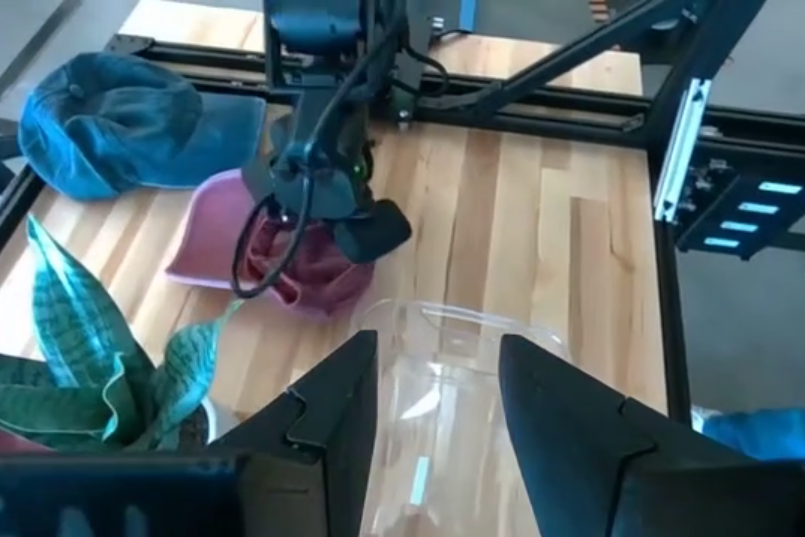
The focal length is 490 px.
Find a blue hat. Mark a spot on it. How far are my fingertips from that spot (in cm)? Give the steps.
Where the fingertips would meet: at (449, 359), depth ≈ 11.0 cm
Blue hat: at (123, 132), depth ≈ 53.3 cm
Ahead = object depth - fingertip depth = 53.3 - 11.0 = 42.3 cm
Right of the fingertips ≈ -32.1 cm
Down from the fingertips ≈ -17.6 cm
Straight-line distance = √(ahead² + right² + down²) = √(42.3² + (-32.1)² + (-17.6)²) = 55.9 cm
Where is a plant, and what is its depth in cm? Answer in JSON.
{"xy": [90, 399], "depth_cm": 31.2}
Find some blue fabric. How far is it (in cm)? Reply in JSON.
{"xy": [789, 434], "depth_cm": 95.0}
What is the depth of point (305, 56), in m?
0.355
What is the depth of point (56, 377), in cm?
30.9
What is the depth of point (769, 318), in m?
1.436
